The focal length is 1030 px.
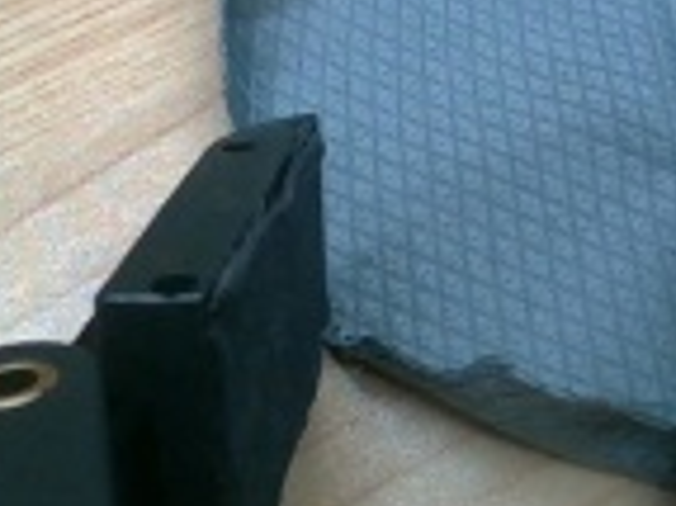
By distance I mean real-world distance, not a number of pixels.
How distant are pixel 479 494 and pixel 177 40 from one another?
0.07m

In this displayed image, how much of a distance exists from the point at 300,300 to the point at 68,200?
1.70 inches

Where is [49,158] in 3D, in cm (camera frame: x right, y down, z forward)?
(-3.3, -1.1, 12.3)

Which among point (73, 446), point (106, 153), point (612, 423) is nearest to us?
point (73, 446)

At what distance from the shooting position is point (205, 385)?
0.229 feet

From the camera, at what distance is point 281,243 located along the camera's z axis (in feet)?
0.27

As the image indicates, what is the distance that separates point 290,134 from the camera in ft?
0.30

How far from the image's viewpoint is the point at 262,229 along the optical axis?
3.08 inches

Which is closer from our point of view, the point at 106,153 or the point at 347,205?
the point at 347,205

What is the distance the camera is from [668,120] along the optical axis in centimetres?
10.2

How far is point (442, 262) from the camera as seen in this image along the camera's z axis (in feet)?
0.32

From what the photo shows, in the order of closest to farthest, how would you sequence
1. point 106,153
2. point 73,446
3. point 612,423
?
point 73,446 < point 612,423 < point 106,153

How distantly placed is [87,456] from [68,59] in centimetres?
7.7

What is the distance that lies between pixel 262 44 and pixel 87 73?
22 mm

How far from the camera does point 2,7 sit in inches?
5.24

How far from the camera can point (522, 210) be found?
0.10m

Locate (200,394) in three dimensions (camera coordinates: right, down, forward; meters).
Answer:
(-0.009, 0.009, 0.070)

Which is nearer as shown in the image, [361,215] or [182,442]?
[182,442]

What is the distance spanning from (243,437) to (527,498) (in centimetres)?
3.9

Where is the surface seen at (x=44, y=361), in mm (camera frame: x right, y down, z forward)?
(-19, 7, 71)

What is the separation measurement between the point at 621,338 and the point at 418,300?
1.9 centimetres

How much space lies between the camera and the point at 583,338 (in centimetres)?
9.3
